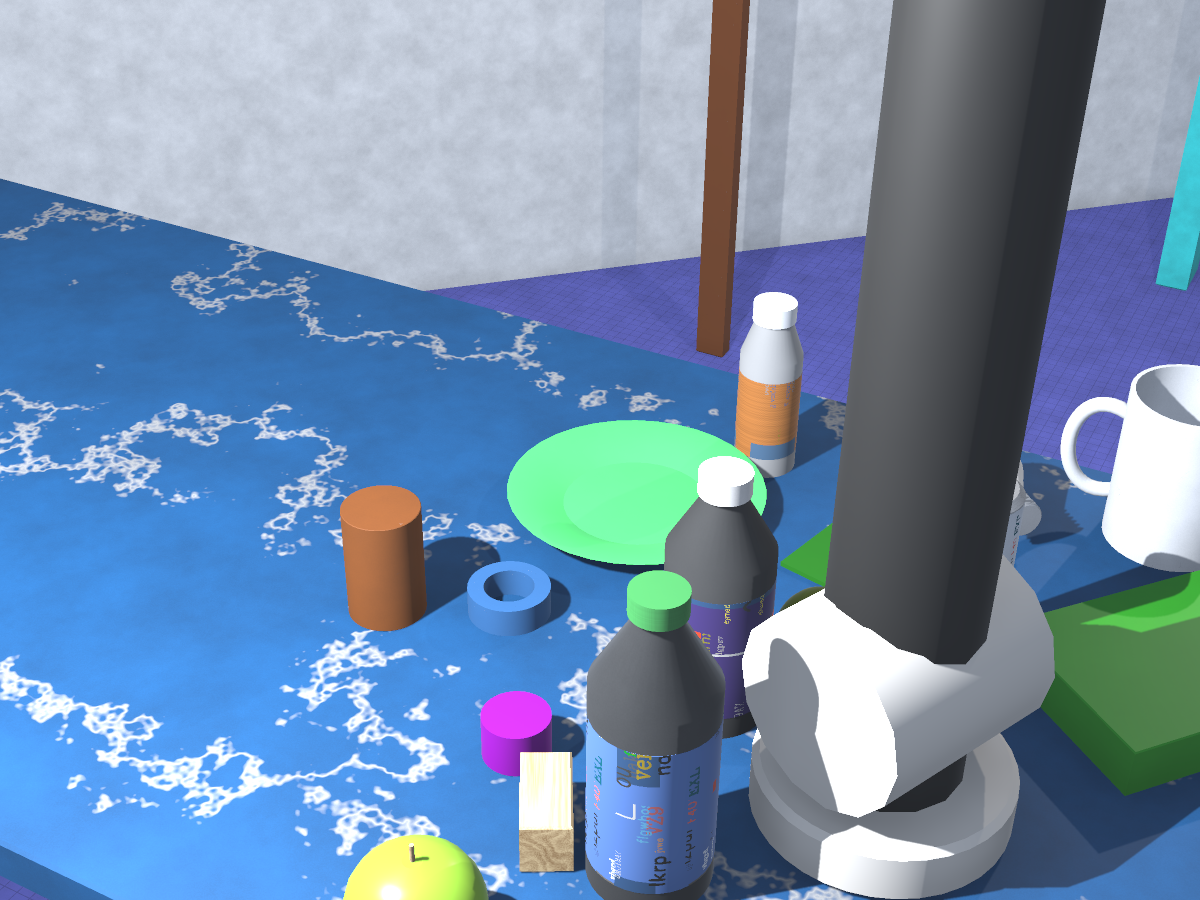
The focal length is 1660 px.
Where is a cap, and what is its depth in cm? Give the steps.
Position in the image: (514, 730)
Opposite edges: (516, 691), (516, 775)
Apparent size = 775 - 691 = 84 px
Physical size: about 4.7 cm
Distance = focal length * physical size / apparent size = 1660 * 4.7 / 84 = 92.9 cm
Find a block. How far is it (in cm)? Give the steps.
Position in the image: (546, 812)
Opposite edges: (546, 752), (546, 870)
Apparent size = 870 - 752 = 118 px
Physical size: about 6.3 cm
Distance = focal length * physical size / apparent size = 1660 * 6.3 / 118 = 88.6 cm
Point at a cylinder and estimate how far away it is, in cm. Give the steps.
Position in the image: (384, 557)
Opposite edges: (379, 485), (387, 630)
Apparent size = sqrt((387 - 379)^2 + (630 - 485)^2) = 145 px
Physical size: about 9.0 cm
Distance = focal length * physical size / apparent size = 1660 * 9.0 / 145 = 103.0 cm
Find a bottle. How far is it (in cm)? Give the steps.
Position in the image: (653, 750)
Opposite edges: (586, 733), (721, 737)
Apparent size = sqrt((721 - 586)^2 + (737 - 733)^2) = 135 px
Physical size: about 6.5 cm
Distance = focal length * physical size / apparent size = 1660 * 6.5 / 135 = 79.9 cm
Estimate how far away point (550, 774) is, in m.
0.878
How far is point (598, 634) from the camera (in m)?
1.029
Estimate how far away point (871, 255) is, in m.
0.719
